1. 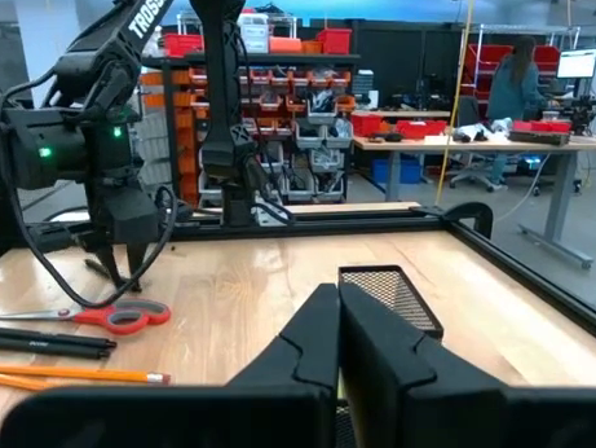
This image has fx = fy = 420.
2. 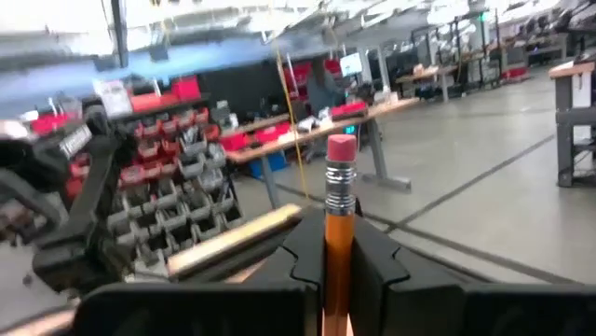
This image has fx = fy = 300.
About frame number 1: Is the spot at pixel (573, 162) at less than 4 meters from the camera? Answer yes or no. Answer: Yes
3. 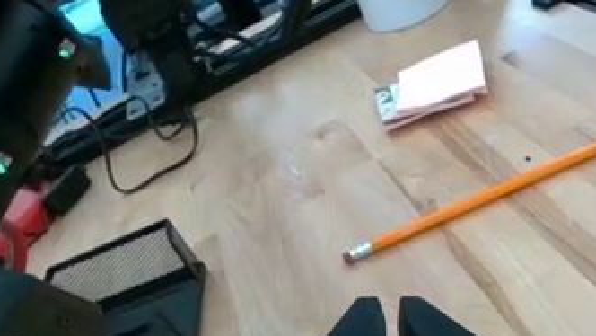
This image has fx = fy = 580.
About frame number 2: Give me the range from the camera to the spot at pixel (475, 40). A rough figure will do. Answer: Relative to the camera, the spot at pixel (475, 40) sits at a depth of 4.9 meters.
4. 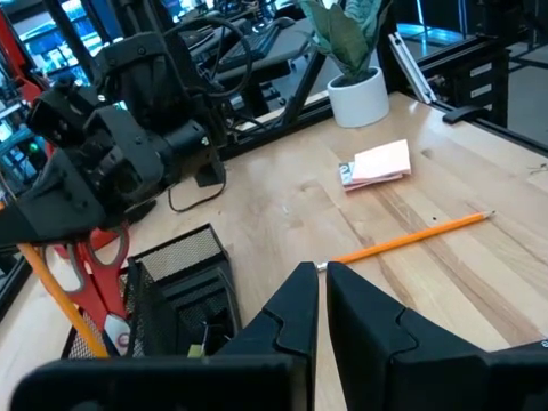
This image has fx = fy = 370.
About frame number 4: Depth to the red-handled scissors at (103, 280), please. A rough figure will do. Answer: The red-handled scissors at (103, 280) lies at roughly 0.3 meters from the camera.
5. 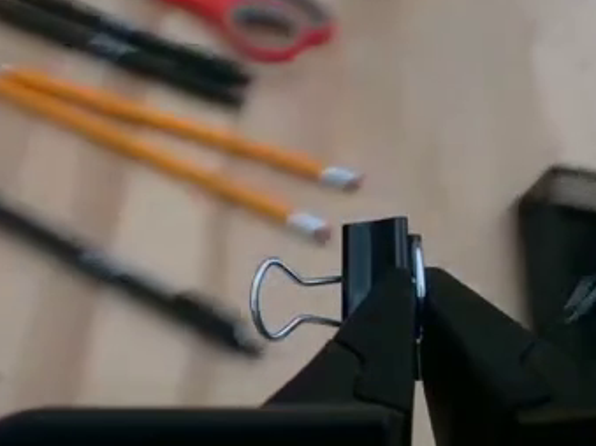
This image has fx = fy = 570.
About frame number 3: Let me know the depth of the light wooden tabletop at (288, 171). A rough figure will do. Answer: The light wooden tabletop at (288, 171) has a depth from the camera of 0.5 meters.
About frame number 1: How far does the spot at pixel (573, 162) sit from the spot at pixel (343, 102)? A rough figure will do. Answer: The spot at pixel (343, 102) and the spot at pixel (573, 162) sit about 1.6 meters from each other.
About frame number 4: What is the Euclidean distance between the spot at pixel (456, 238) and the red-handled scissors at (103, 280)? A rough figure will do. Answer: The straight-line distance between the spot at pixel (456, 238) and the red-handled scissors at (103, 280) is 0.3 meters.
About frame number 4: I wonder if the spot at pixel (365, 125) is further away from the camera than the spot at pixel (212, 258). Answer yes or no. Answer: Yes
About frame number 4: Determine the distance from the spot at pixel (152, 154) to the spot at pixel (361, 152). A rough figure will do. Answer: The estimated distance from the spot at pixel (361, 152) to the spot at pixel (152, 154) is 0.4 meters.
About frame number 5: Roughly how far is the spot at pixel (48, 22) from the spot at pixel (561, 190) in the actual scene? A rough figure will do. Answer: Taking depth into account, the spot at pixel (48, 22) and the spot at pixel (561, 190) are 0.3 meters apart.
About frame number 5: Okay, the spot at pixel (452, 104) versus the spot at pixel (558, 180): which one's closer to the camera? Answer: Checking the spot at pixel (452, 104) against the spot at pixel (558, 180), the one with less depth is the spot at pixel (558, 180).
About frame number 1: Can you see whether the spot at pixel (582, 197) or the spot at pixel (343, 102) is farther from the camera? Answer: Of the spot at pixel (582, 197) and the spot at pixel (343, 102), the one sitting further away is the spot at pixel (582, 197).
